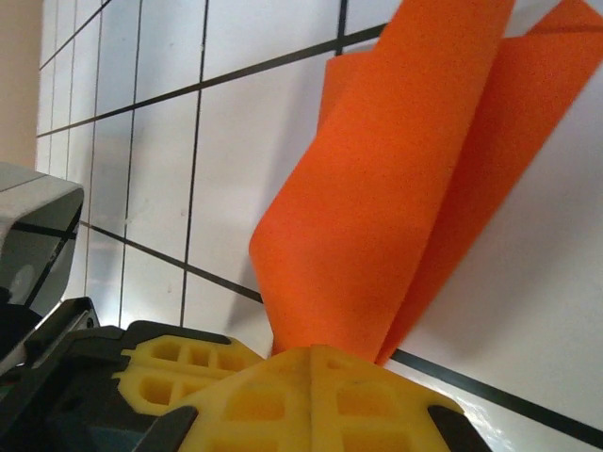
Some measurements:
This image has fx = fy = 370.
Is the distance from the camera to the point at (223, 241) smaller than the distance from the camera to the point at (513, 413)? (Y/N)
N
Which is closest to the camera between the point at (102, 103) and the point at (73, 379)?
point at (73, 379)
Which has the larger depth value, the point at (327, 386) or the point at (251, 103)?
point at (251, 103)
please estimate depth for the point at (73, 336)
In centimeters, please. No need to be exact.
13
